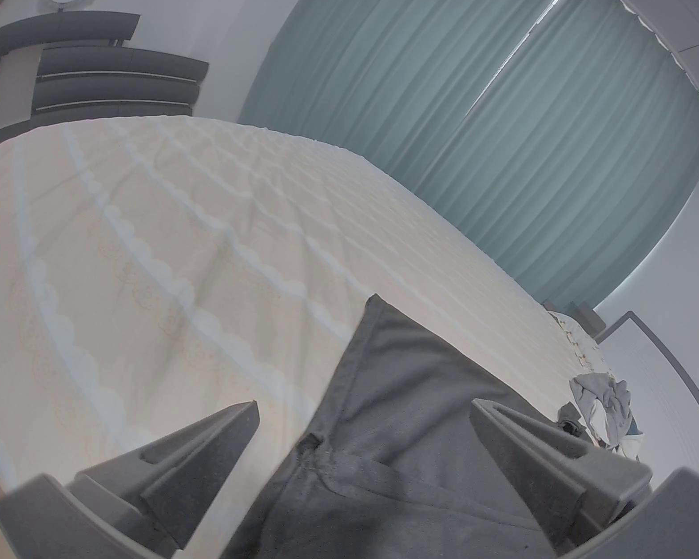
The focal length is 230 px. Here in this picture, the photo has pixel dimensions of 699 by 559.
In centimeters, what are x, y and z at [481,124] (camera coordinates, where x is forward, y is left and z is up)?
(113.1, -78.6, 96.4)

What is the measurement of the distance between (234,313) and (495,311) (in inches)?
21.68

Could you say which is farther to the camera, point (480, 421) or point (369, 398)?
point (369, 398)

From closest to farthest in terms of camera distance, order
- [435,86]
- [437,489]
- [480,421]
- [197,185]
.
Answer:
[480,421], [437,489], [197,185], [435,86]

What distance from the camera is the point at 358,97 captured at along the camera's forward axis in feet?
4.41

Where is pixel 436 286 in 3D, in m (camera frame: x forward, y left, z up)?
(0.388, -0.152, -0.011)

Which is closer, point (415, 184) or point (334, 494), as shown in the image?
point (334, 494)

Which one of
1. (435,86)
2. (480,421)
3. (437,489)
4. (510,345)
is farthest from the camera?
(435,86)

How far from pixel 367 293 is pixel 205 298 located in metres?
0.17

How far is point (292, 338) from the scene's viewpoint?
0.16m

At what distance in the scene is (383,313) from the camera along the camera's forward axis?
0.24m

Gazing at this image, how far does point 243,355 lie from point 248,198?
0.21m

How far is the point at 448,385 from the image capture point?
203 millimetres

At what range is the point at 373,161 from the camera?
4.856 feet

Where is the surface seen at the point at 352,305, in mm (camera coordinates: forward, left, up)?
(229, -3, -26)

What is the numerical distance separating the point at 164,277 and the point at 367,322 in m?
0.17

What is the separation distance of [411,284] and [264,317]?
0.767 feet

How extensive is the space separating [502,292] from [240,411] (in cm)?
83.2

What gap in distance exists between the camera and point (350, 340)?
0.19 m

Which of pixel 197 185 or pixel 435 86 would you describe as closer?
pixel 197 185

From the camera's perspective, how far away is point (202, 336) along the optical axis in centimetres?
12.9

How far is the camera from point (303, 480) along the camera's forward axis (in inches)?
3.68

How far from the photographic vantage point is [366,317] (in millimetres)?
217
